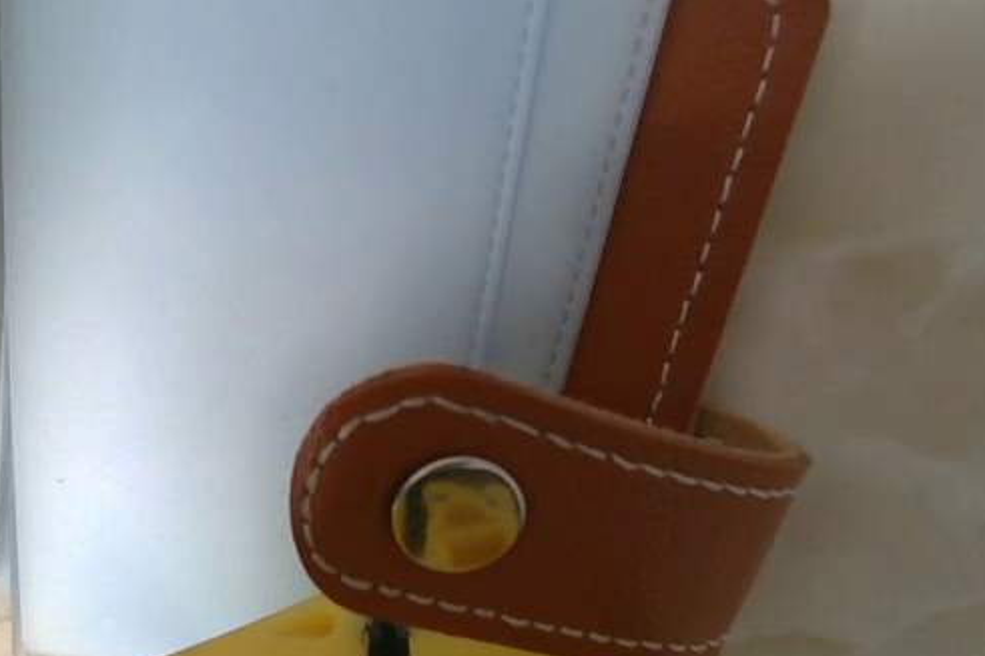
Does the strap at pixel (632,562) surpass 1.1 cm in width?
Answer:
Yes.
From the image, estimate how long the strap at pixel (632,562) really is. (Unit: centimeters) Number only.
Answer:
4.0
